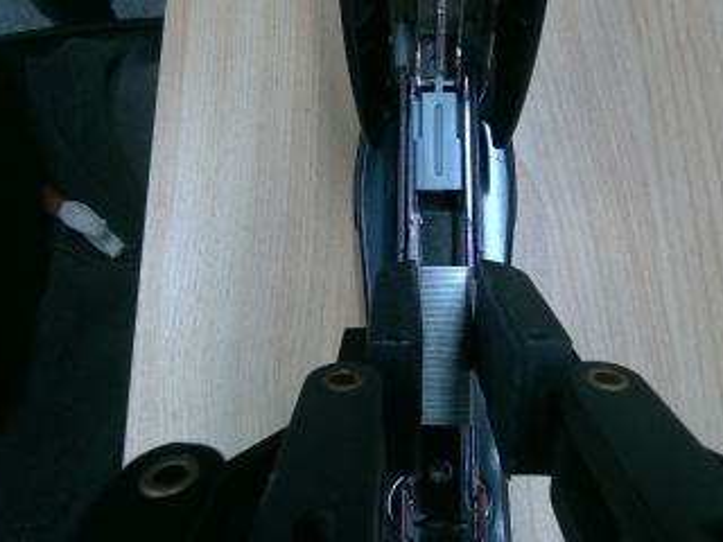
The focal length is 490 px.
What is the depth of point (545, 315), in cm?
8.0
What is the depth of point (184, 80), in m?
0.188
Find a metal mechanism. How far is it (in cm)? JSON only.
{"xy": [457, 400], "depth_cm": 9.7}
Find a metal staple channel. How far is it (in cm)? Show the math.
Position in the image: (443, 281)
Edge pixels: (444, 267), (447, 422)
Apparent size = √((447 − 444)² + (422 − 267)²) = 155 px
Actual size ≈ 3.1 cm
Depth = focal length × actual size / apparent size = 490 × 3.1 / 155 = 9.8 cm
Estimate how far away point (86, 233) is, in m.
0.254
